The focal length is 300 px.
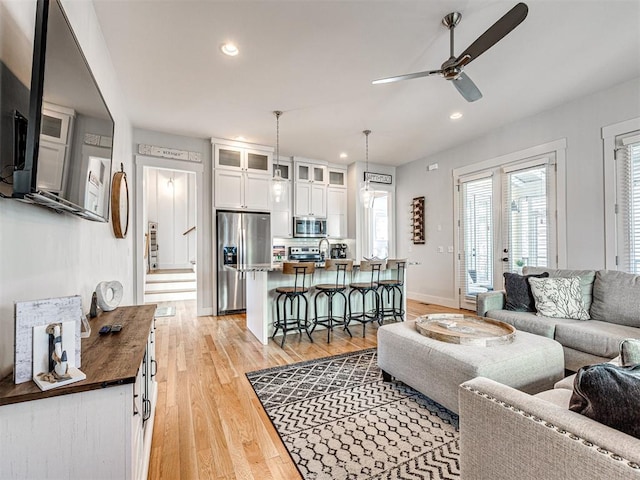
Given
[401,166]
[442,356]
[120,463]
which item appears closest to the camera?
[120,463]

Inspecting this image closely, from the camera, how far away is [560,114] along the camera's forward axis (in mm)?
3889

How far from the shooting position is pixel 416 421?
6.49 ft

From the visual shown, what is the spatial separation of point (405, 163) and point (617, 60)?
12.4 ft

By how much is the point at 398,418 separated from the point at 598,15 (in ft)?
11.1

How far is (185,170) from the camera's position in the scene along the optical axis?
4910mm

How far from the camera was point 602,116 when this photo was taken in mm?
3498

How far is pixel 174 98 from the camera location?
359cm

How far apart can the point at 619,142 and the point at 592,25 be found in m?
1.64

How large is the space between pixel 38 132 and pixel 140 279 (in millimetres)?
3999

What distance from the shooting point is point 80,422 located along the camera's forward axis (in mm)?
976

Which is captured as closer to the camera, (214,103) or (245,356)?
(245,356)

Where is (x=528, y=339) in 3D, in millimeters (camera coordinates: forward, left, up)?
(2115, -1483, -708)

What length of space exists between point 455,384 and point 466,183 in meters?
4.24

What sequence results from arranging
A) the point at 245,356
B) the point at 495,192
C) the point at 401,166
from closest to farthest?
the point at 245,356 → the point at 495,192 → the point at 401,166

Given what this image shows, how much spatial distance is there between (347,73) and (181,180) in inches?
268

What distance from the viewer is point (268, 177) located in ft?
17.8

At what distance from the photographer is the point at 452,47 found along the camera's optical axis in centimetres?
241

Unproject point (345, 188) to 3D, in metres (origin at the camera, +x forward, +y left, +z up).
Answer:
(6.62, -0.57, 1.15)

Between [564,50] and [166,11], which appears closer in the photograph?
[166,11]

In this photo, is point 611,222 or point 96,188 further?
point 611,222

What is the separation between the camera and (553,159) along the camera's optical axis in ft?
13.0

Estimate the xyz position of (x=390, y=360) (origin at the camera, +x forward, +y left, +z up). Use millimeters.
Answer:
(2389, -566, -968)
